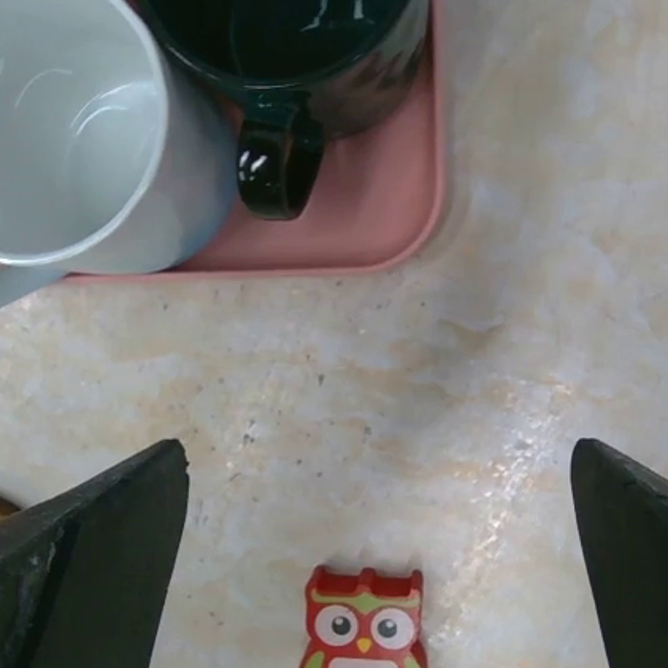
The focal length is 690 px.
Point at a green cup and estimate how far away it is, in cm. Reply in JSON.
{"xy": [295, 40], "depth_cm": 27.4}
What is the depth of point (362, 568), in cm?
29.7
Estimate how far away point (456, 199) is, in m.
0.282
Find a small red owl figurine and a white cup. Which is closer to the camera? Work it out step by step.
Small red owl figurine: pixel (364, 657), depth ≈ 28.3 cm
White cup: pixel (40, 143), depth ≈ 24.9 cm
Depths: 24.9 < 28.3
Answer: white cup
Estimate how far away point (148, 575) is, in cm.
12.4
